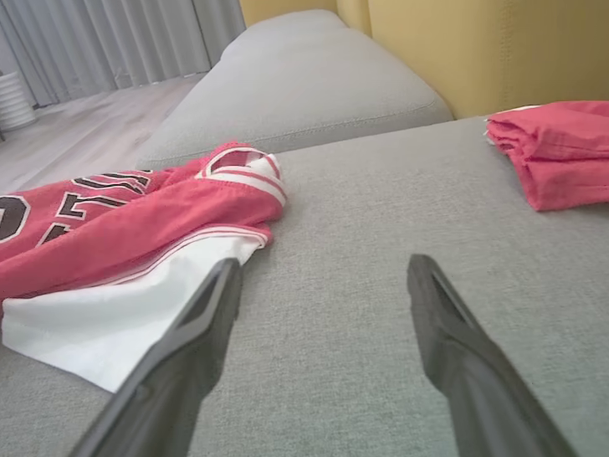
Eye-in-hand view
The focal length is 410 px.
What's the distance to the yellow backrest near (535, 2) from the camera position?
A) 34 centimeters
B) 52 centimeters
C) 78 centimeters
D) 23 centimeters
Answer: B
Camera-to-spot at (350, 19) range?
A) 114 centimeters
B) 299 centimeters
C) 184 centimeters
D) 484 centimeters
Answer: C
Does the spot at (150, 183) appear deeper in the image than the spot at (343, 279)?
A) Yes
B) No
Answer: A
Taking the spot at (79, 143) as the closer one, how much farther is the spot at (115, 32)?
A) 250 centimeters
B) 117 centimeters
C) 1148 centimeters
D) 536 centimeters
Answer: B
